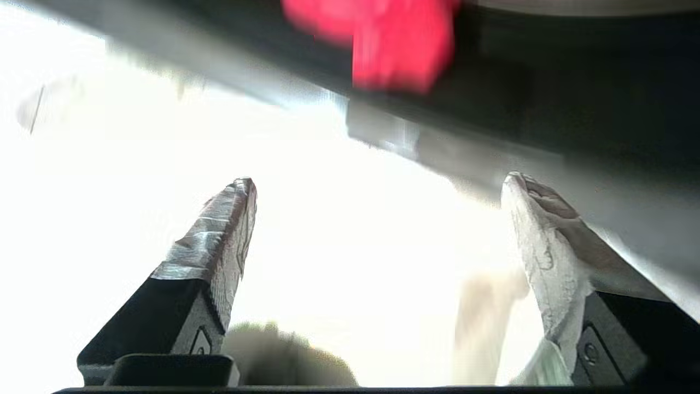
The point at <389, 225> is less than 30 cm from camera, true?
No
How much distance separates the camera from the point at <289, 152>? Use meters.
0.66 m
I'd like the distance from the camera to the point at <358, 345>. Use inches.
27 in
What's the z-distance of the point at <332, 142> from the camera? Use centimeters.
65 cm
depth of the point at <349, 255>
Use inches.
26 in
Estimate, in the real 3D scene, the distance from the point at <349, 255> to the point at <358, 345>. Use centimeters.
18 cm
